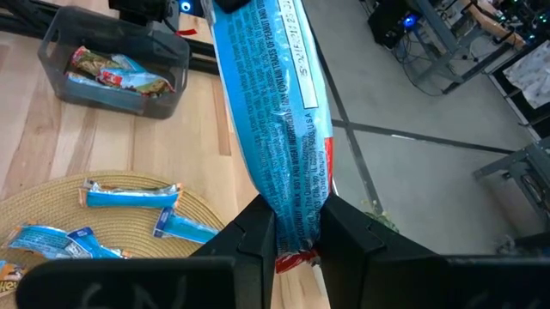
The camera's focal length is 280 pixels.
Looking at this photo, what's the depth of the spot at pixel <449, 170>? 2508 mm
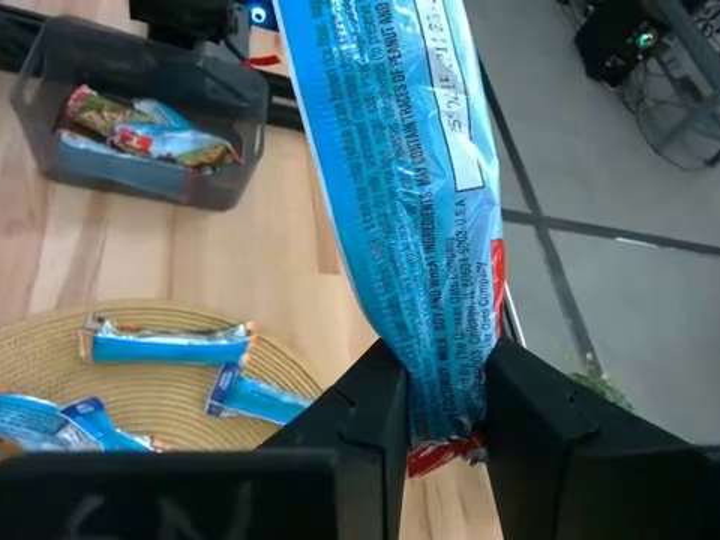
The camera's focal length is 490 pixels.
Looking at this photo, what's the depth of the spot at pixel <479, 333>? 86 mm
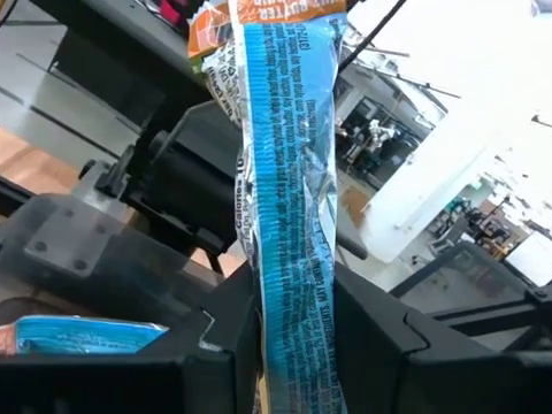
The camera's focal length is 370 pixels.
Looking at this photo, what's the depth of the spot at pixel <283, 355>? 85 mm
